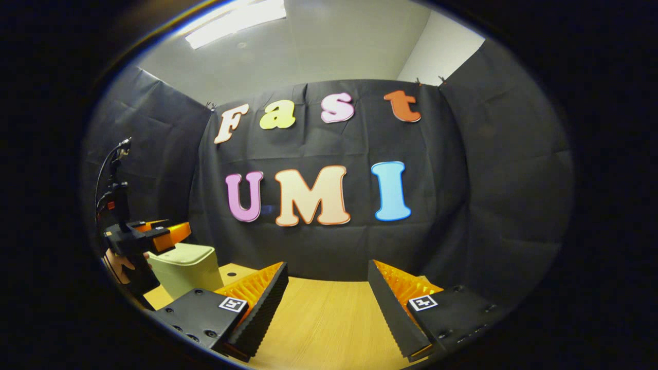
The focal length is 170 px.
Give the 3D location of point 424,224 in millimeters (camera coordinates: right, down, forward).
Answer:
(438, 119, 650)

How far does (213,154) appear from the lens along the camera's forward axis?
3.226ft

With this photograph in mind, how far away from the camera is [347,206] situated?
738 mm

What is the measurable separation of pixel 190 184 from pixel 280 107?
36.10 inches

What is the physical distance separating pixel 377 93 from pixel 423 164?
54.2cm

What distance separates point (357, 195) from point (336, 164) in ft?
0.63

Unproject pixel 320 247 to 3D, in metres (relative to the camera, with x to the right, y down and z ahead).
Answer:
(-0.020, 0.243, 0.757)

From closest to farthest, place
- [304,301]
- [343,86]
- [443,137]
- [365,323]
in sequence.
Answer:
[365,323]
[304,301]
[443,137]
[343,86]

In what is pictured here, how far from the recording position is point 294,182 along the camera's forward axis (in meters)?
0.81

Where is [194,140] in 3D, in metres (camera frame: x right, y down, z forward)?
(-1.044, -0.551, 0.965)

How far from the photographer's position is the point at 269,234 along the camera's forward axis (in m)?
0.83

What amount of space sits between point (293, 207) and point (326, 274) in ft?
1.33

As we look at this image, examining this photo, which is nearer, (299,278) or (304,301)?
(304,301)

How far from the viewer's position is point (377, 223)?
70.1 centimetres

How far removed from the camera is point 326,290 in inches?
25.71

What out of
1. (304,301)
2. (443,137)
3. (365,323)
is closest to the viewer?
(365,323)

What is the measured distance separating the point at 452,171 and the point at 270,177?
92.2 centimetres

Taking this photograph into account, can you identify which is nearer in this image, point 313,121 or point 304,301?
point 304,301

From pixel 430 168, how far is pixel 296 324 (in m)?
0.88

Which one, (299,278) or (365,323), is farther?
(299,278)

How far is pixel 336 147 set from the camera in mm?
778

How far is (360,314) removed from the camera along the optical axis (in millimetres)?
448

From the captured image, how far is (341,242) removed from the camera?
0.73 metres
